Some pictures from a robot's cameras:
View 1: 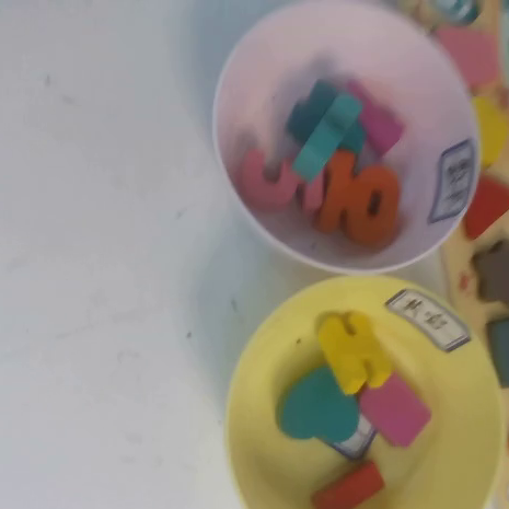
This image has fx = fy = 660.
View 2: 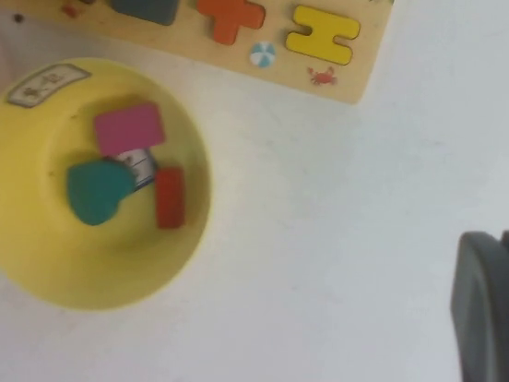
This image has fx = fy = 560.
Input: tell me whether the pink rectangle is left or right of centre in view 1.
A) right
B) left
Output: A) right
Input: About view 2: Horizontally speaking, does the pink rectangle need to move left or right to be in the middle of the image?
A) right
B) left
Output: A) right
